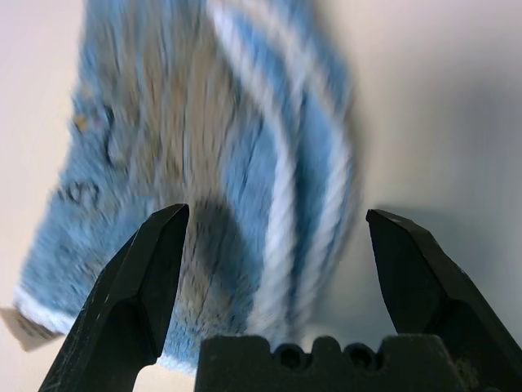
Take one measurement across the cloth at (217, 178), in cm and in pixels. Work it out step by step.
Real size: about 13.0 cm
Edge pixels: (71, 143), (352, 212)
Size in the image = sqrt((352 - 71)^2 + (212 - 143)^2) = 289 px
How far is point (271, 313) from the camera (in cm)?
13.4
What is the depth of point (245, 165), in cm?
13.0
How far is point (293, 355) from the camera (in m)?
0.06
